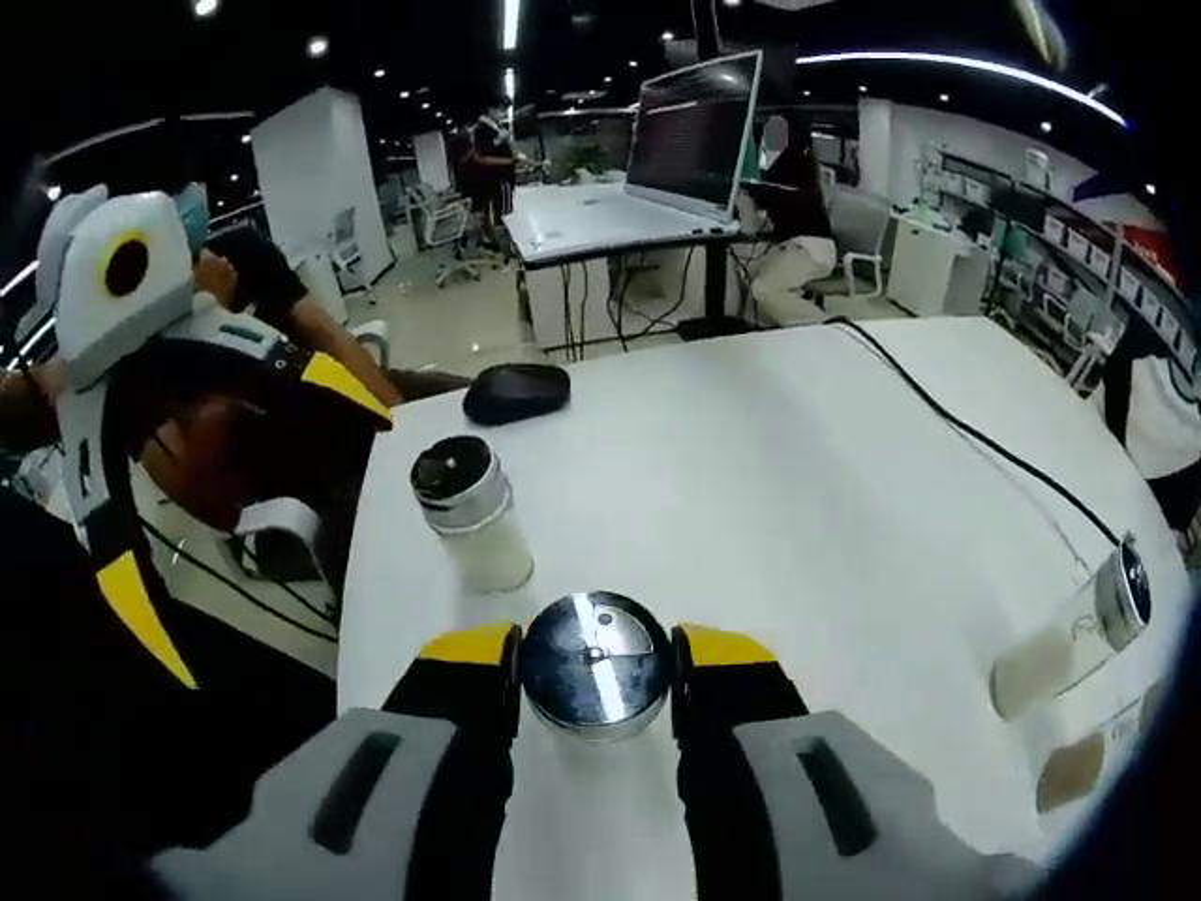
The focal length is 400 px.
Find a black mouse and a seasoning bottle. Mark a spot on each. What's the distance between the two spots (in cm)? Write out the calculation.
Black mouse: at (516, 391), depth ≈ 34.4 cm
Seasoning bottle: at (597, 663), depth ≈ 9.7 cm
Offset across the image ≈ 13.1 cm
Depth offset = 34.4 - 9.7 = 24.7 cm
Distance = sqrt(offset across the image^2 + depth offset^2) = sqrt(13.1^2 + 24.7^2) = 28.0 cm
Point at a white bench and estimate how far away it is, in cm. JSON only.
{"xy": [809, 509], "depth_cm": 24.8}
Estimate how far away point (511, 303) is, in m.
2.661
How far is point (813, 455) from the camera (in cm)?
28.6
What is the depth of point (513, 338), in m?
2.220
